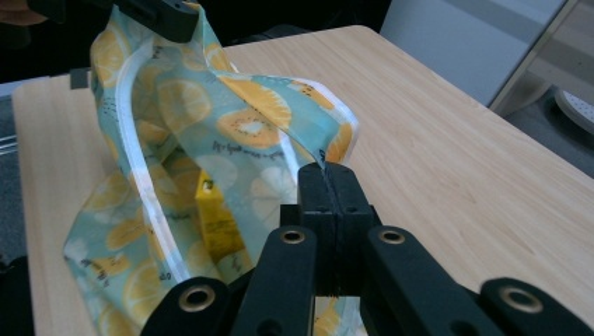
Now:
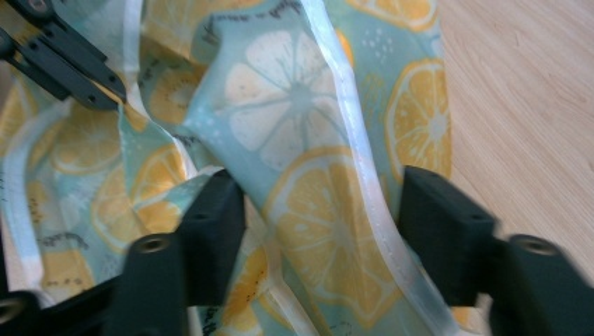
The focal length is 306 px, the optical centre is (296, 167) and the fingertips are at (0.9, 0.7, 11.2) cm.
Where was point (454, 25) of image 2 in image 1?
[368, 135]
